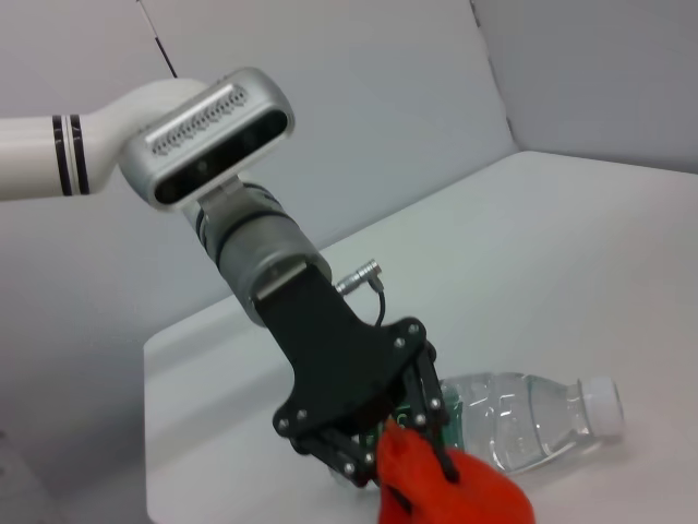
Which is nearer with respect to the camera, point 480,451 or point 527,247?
point 480,451

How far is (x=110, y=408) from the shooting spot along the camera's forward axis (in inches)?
34.85

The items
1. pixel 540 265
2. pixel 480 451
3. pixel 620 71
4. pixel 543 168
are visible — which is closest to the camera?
pixel 480 451

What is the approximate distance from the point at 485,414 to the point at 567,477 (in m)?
0.057

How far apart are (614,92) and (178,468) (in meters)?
0.593

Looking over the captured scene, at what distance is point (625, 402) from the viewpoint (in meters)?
0.417

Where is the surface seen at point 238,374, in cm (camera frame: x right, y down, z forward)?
(-11.9, 11.2, 66.7)

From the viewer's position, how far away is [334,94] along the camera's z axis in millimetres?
875

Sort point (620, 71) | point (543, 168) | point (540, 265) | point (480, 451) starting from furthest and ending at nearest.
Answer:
1. point (543, 168)
2. point (620, 71)
3. point (540, 265)
4. point (480, 451)

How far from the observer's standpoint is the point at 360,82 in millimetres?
883

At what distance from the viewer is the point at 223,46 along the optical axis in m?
0.811

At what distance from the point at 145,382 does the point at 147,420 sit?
0.094 m

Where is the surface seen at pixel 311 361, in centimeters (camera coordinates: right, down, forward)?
(-2.3, 5.1, 34.3)

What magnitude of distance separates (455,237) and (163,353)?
377 millimetres

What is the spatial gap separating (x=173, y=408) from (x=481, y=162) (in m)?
0.569

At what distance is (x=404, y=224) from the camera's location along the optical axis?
88.7 centimetres

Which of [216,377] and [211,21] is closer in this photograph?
[216,377]

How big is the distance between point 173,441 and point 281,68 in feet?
1.581

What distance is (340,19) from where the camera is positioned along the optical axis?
0.851 metres

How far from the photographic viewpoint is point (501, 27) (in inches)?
34.24

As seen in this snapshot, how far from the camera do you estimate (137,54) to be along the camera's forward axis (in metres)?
0.782

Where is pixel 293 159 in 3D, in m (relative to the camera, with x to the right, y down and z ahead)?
(-0.084, -0.139, 0.884)

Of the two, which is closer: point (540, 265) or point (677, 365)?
point (677, 365)
